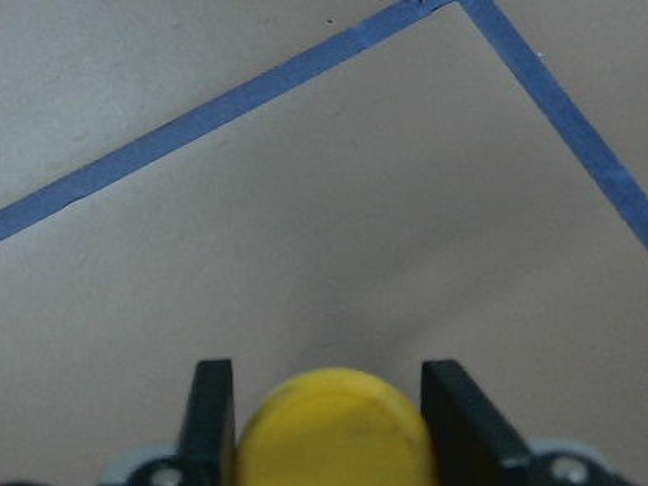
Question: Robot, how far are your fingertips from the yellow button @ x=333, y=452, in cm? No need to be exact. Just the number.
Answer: 2

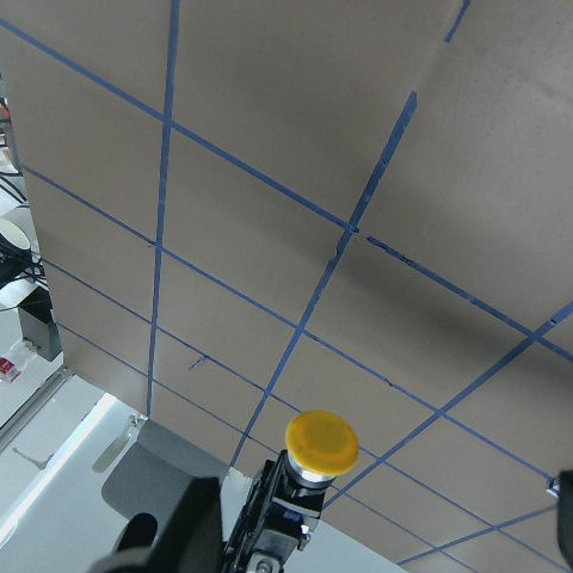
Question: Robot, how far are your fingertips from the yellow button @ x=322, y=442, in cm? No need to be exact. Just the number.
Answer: 22

